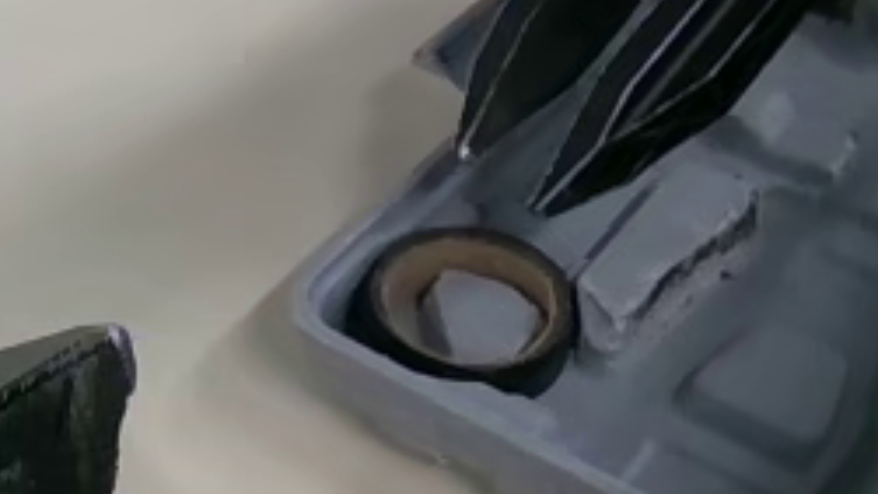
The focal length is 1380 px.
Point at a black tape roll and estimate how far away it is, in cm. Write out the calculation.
Location: (386, 299)
Endpoints: (364, 279), (575, 332)
Size in pixels = sqrt((575 - 364)**2 + (332 - 279)**2) = 218 px
Real size ~ 4.1 cm
Distance = focal length * real size / size in pixels = 1380 * 4.1 / 218 = 26.0 cm
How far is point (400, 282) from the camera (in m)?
0.27
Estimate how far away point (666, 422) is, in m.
0.25
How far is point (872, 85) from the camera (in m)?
0.33
